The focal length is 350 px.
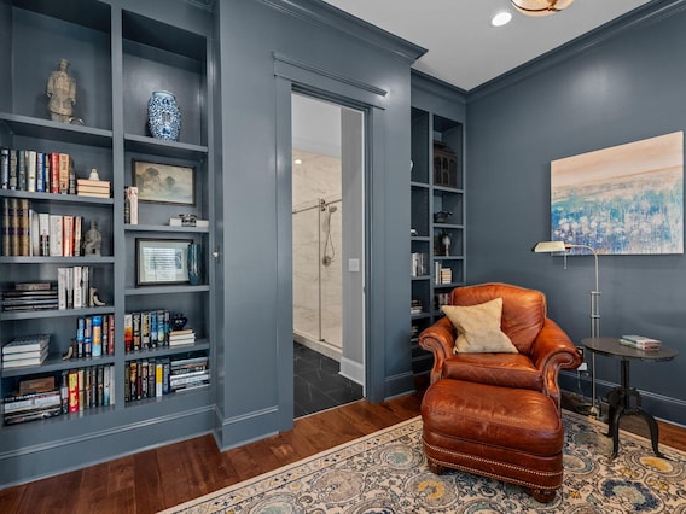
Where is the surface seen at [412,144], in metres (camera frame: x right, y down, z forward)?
(0.77, -1.26, 3.90)

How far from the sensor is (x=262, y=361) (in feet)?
7.81

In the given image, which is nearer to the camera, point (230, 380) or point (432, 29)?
point (230, 380)

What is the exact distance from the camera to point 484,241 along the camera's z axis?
3.82 meters

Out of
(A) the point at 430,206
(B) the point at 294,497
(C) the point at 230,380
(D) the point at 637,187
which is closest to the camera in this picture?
(B) the point at 294,497

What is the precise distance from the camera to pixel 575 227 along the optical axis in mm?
3021

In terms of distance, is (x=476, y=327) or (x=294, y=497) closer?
(x=294, y=497)

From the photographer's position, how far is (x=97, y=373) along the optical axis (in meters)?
2.19

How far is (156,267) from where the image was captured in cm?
249

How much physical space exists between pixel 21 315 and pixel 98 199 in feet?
2.50

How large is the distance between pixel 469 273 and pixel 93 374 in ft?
11.6

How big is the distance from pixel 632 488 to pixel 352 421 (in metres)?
1.63

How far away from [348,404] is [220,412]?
3.46ft

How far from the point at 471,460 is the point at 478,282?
7.78 feet

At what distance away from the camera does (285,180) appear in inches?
97.7

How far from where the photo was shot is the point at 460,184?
4.02 meters

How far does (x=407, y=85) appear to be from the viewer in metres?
3.13

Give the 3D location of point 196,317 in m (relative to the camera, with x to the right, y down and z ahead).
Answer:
(-1.13, 0.47, 2.68)

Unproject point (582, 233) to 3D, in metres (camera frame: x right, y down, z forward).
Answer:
(2.04, -0.20, 2.98)

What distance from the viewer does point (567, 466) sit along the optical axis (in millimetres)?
2018

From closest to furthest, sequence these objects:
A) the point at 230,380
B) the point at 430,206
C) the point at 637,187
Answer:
the point at 230,380
the point at 637,187
the point at 430,206

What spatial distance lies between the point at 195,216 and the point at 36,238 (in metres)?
0.92

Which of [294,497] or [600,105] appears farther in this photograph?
[600,105]
